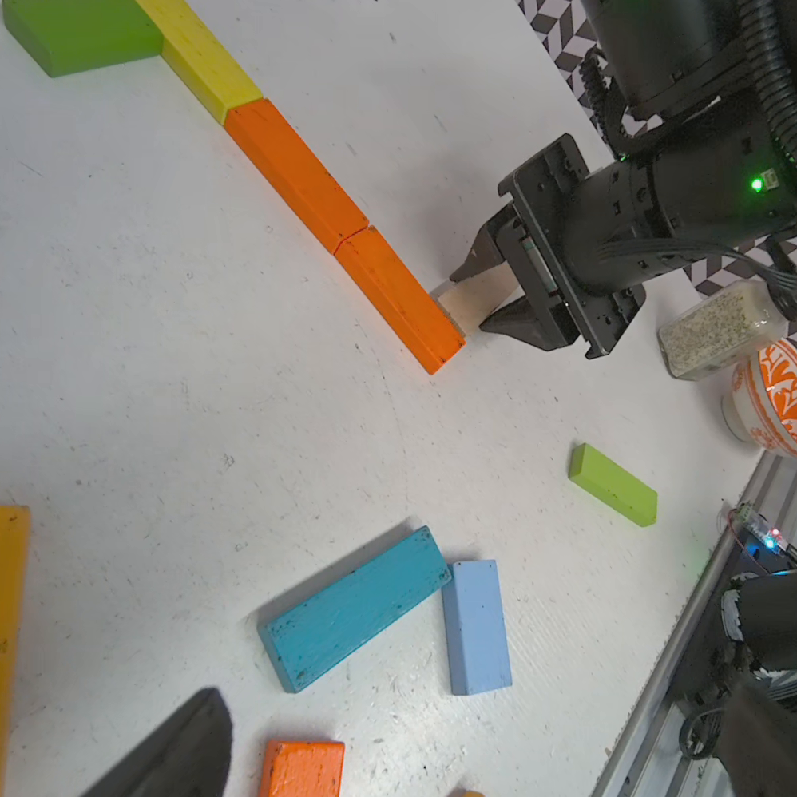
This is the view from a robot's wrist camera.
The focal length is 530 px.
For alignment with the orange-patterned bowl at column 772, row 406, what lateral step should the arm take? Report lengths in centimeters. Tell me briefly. Best guess: 27.1 centimeters right.
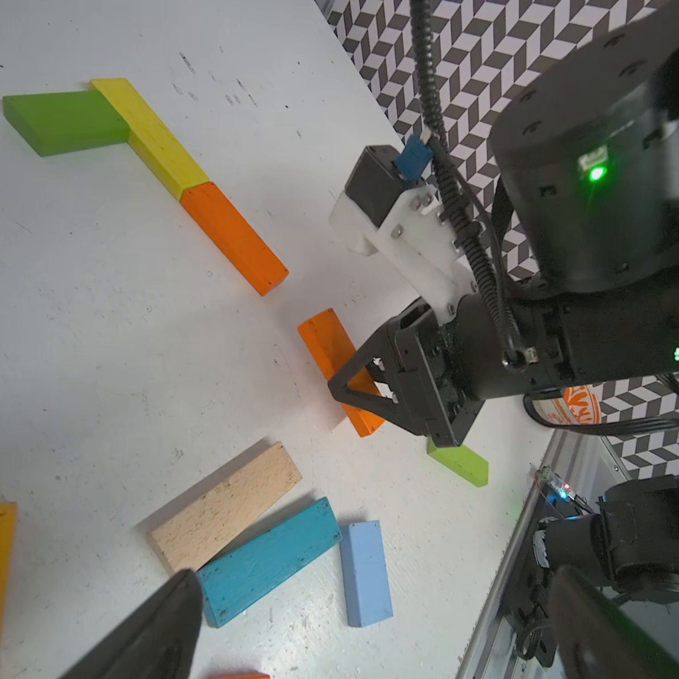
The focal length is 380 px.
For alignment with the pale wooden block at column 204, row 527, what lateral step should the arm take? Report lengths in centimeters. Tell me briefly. Best guess: 8.4 centimeters left.
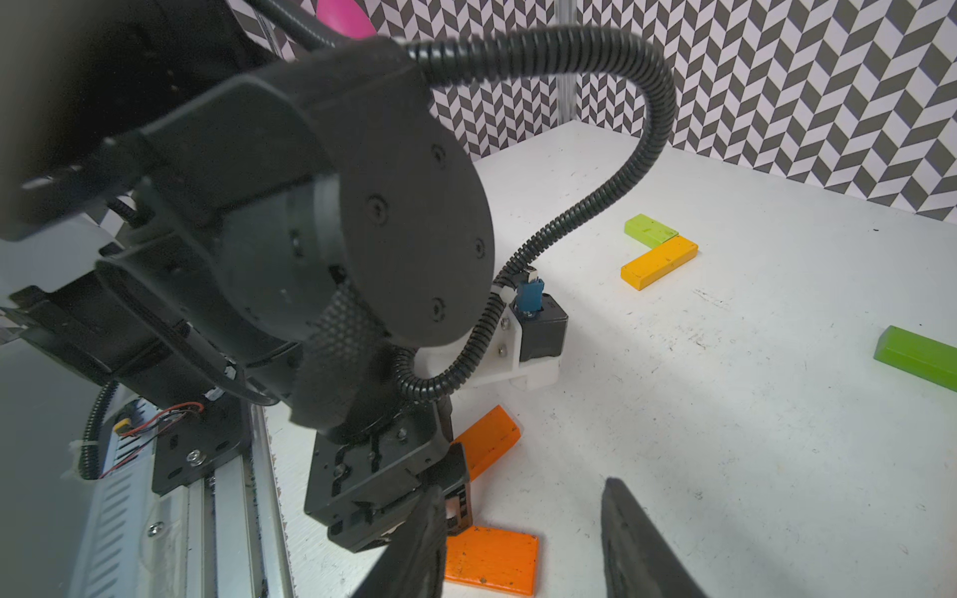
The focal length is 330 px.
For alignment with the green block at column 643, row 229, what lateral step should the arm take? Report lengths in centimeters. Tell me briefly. Best guess: 17.5 centimeters right.
